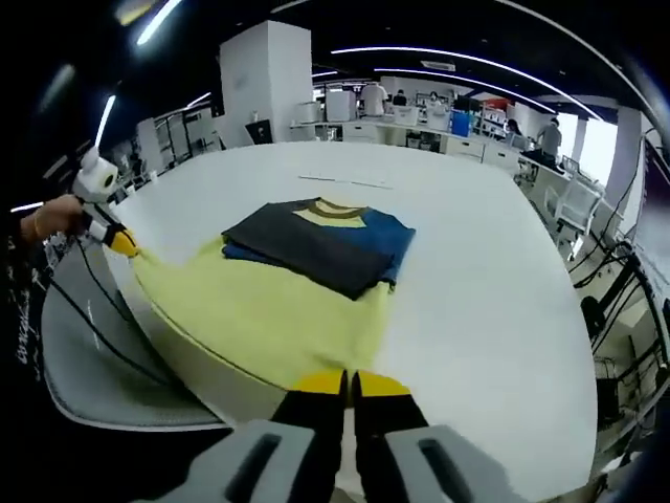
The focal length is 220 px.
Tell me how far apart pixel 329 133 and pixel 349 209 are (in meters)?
2.904

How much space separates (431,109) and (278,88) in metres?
2.016

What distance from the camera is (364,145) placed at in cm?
96.2

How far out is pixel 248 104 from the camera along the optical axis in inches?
89.73

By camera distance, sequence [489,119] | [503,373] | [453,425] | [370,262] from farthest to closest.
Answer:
1. [489,119]
2. [370,262]
3. [503,373]
4. [453,425]

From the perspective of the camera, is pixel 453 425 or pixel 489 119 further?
pixel 489 119

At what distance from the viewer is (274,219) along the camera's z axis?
1.331 feet

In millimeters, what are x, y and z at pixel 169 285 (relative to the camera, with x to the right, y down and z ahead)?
(-188, 20, 178)

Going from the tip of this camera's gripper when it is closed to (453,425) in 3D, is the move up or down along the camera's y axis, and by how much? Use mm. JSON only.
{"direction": "down", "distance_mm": 95}

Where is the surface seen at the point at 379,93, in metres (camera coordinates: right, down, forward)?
(0.543, -2.770, 2.709)

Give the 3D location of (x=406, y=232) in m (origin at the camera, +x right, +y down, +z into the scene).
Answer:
(0.104, -0.058, 0.361)

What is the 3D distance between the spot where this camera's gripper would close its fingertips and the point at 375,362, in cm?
9.4

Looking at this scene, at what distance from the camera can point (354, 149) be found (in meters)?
0.888

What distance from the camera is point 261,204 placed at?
0.491 metres

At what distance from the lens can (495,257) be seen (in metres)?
0.316

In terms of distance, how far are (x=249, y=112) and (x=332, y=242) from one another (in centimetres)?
324.0

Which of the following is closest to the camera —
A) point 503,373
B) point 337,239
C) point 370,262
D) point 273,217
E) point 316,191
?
point 503,373

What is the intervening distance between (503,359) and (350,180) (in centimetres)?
54.9

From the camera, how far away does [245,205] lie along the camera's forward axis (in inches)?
19.48

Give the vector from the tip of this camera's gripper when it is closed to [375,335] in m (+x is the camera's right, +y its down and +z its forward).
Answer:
(0.021, 0.020, 0.101)

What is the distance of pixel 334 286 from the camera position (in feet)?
0.926

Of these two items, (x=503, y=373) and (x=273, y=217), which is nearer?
(x=503, y=373)

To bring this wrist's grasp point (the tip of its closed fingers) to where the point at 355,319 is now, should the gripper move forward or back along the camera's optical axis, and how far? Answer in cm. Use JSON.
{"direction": "forward", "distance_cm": 12.0}

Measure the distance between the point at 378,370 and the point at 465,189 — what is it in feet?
1.906

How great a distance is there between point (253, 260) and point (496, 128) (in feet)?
21.512

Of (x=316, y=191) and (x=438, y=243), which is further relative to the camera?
(x=316, y=191)

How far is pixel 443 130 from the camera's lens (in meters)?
1.892
